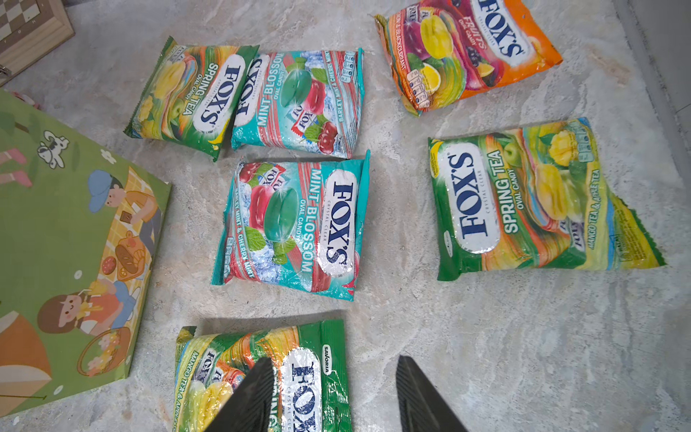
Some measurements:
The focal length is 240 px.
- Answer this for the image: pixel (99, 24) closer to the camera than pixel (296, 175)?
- No.
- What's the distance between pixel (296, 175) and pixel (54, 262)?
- 19.9 centimetres.
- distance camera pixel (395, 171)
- 26.7 centimetres.
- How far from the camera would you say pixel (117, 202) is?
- 22.9 centimetres.
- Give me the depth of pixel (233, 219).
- 24.8 centimetres.
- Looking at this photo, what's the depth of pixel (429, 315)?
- 23.1 centimetres.
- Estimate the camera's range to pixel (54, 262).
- 18.3 centimetres.
